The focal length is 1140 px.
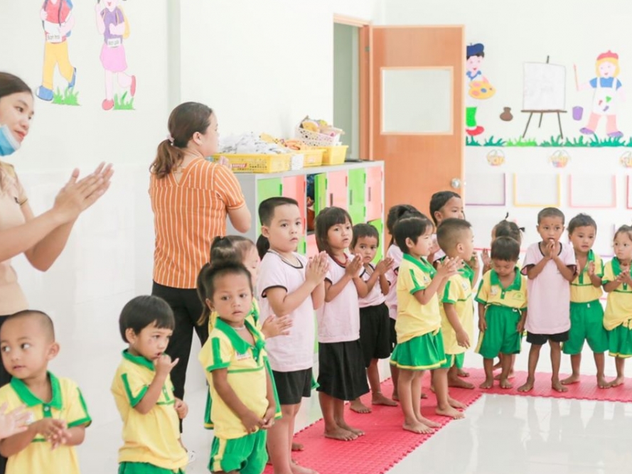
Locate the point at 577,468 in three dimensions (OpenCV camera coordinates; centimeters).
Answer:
(105, 94, 453)

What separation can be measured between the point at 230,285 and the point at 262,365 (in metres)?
0.30

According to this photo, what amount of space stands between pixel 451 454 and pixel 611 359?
2439mm

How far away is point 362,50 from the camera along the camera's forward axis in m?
8.81

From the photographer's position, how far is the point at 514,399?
18.8 feet

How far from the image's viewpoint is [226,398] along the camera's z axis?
364 cm

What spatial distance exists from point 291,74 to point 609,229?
114 inches

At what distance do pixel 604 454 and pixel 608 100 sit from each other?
4395mm

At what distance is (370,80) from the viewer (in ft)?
28.9

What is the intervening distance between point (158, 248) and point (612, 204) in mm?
4815

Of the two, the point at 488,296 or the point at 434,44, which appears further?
the point at 434,44

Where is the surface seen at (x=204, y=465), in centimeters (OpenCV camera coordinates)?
(-45, 94, 476)

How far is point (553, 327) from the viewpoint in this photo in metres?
5.70

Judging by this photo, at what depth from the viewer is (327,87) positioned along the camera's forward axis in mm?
7877

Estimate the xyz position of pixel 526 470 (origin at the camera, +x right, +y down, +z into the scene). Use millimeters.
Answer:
(844, 941, 4523)

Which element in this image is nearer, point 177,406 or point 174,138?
point 177,406

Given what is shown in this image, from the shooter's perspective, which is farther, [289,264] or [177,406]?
[289,264]

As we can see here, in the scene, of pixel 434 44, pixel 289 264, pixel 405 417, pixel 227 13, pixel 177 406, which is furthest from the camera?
pixel 434 44

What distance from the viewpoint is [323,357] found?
4944mm

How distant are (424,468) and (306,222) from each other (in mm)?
2276

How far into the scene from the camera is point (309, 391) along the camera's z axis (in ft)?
15.0

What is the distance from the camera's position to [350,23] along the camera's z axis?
849cm

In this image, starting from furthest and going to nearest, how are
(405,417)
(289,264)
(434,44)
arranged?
(434,44), (405,417), (289,264)
